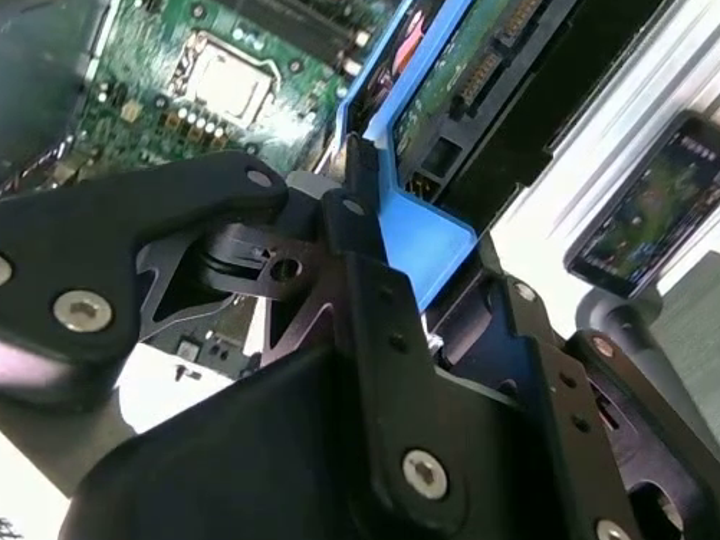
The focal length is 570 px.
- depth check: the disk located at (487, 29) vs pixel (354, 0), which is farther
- Pixel (354, 0).
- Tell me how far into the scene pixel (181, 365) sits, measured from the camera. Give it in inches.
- About 14.0 in.
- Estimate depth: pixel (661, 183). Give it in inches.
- About 17.9 in.
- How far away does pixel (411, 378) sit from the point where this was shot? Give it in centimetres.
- About 7.8 cm.
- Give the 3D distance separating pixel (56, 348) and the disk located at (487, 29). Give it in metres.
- About 0.104 m.
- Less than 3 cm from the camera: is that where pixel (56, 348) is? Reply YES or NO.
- NO.
